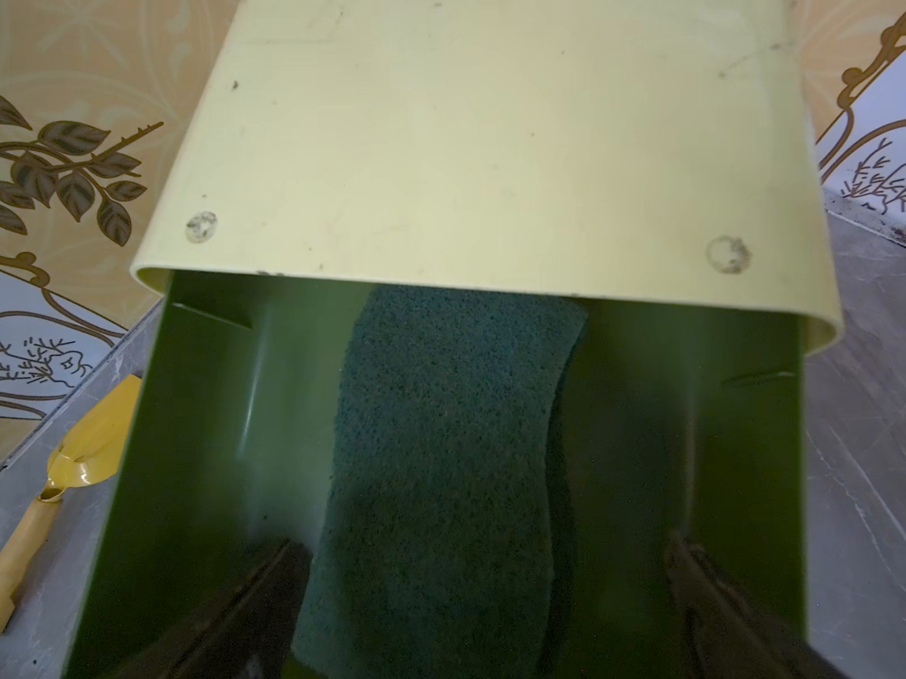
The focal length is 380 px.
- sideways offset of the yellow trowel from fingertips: Left by 31.1 cm.
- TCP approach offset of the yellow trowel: 16.5 cm.
